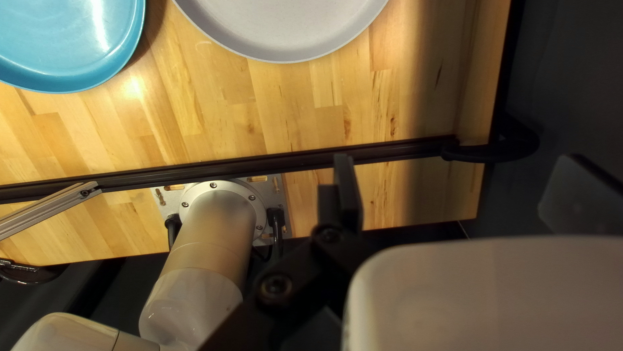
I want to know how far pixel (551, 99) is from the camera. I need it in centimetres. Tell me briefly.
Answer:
Pixel (551, 99) has a depth from the camera of 45.6cm.
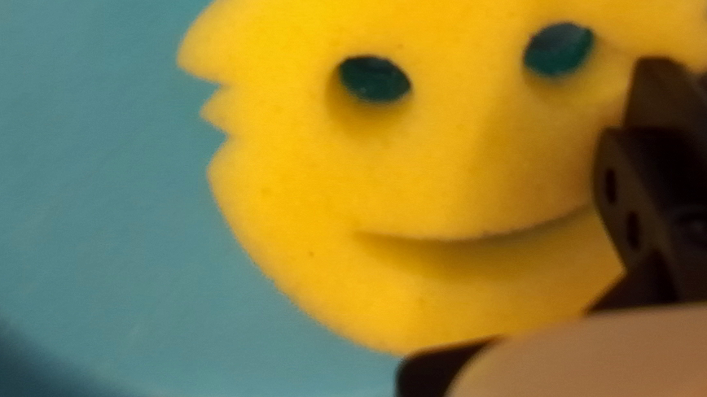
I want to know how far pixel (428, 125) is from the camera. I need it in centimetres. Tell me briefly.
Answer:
Pixel (428, 125) has a depth from the camera of 15.5cm.
